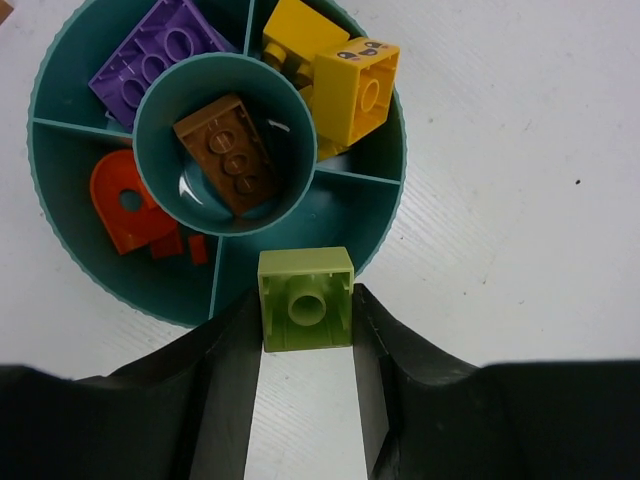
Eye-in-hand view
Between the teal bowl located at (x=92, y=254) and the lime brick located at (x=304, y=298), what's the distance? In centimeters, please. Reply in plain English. Approximately 9.4 cm.
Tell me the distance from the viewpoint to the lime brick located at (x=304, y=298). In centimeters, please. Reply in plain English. I'd estimate 14.3 cm.
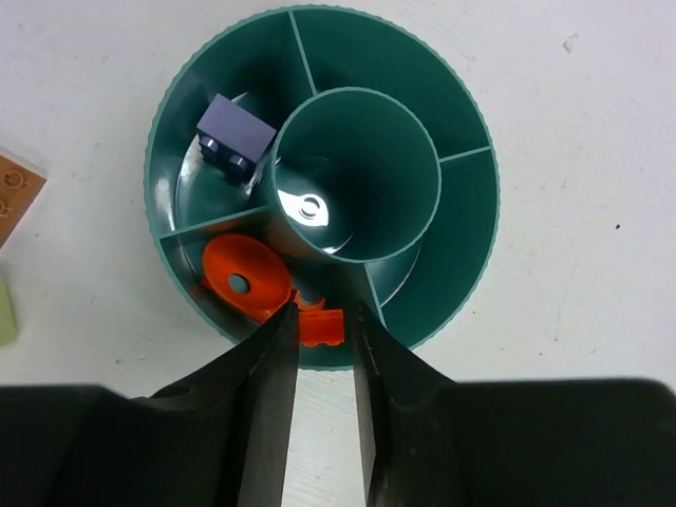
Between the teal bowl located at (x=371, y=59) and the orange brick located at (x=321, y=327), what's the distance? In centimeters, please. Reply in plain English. Approximately 12.7 cm.
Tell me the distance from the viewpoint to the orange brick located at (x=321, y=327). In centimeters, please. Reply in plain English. I'd estimate 14.5 cm.
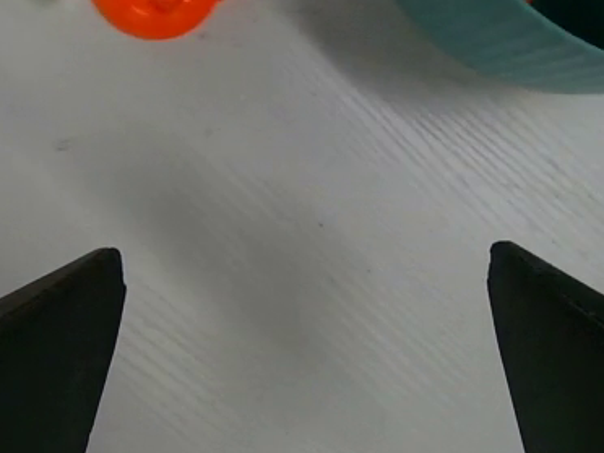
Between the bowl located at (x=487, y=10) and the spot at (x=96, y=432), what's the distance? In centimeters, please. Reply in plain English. Approximately 19.4 cm.
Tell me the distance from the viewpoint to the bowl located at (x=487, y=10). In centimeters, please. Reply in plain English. I'd estimate 14.7 cm.
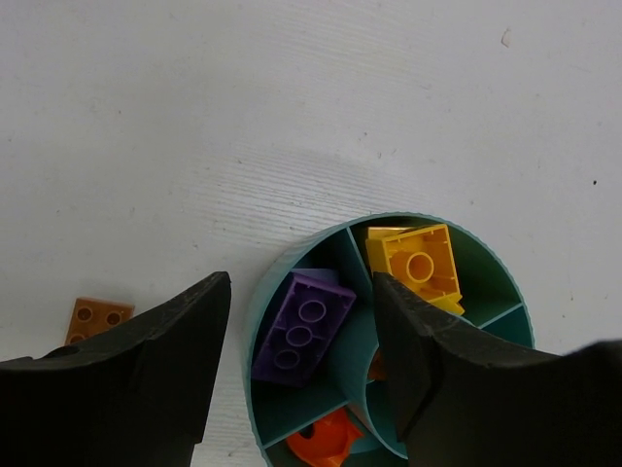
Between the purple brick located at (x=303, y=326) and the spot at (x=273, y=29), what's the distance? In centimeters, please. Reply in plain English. Approximately 21.2 cm.
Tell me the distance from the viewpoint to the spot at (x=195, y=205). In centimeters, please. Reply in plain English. I'd estimate 25.0 cm.
